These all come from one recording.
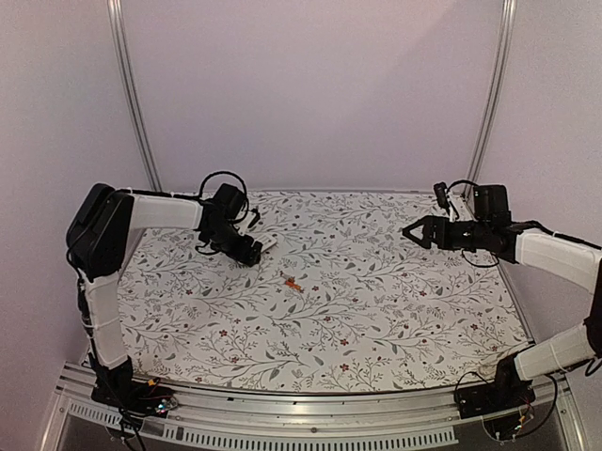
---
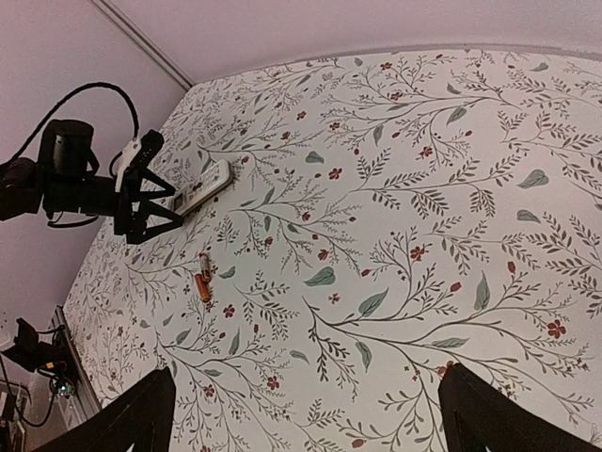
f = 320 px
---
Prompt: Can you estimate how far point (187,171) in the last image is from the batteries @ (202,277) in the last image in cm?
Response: 25.4

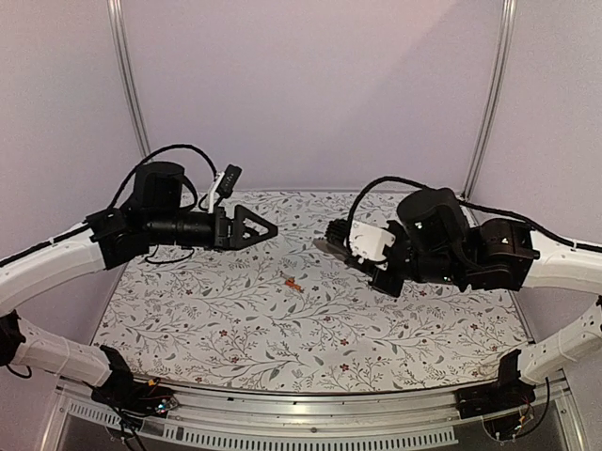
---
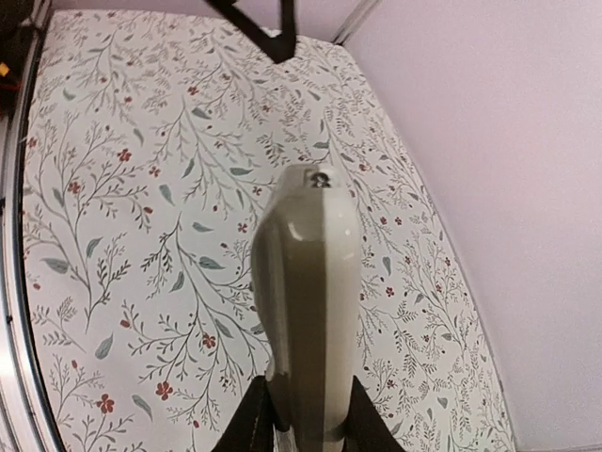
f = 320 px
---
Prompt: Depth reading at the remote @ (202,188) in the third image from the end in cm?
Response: 46.2

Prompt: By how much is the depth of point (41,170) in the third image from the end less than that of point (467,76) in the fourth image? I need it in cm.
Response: 24.2

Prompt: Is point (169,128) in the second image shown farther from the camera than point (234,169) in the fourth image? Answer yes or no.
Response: Yes.

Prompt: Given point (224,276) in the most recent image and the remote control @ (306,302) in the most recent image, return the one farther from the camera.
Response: point (224,276) in the most recent image

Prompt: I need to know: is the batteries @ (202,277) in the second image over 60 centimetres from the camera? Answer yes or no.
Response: No.

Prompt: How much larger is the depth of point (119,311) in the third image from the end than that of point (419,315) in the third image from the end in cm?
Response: 23.9

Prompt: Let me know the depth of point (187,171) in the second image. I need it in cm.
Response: 56.4

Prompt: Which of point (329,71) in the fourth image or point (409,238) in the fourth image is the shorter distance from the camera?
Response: point (409,238) in the fourth image

